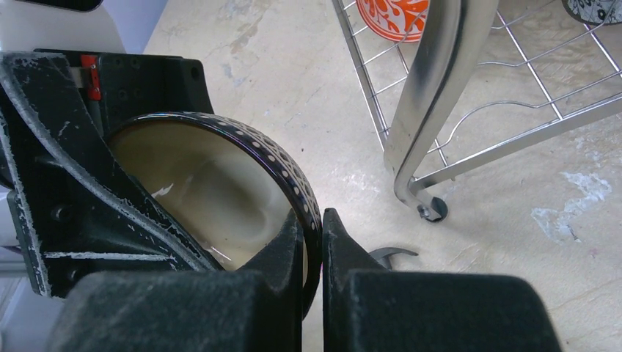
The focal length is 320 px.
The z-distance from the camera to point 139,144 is 13.6 cm.
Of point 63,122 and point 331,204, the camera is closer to point 63,122.
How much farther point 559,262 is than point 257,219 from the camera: 8.4 cm.
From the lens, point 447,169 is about 23.1 cm away.
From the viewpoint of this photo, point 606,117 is 24.5 cm away.
